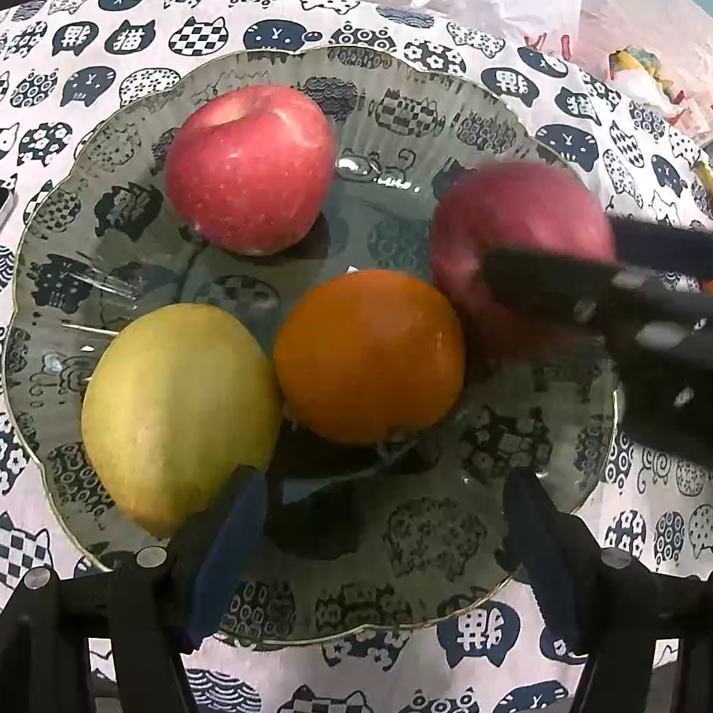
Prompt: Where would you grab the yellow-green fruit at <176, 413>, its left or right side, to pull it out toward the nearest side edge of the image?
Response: left

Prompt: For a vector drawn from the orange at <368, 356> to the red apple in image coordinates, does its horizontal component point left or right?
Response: left

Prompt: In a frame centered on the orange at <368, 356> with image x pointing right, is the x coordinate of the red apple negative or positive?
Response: negative

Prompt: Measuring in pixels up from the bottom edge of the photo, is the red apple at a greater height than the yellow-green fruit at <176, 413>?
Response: yes

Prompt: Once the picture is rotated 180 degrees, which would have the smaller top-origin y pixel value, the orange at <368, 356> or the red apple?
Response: the orange

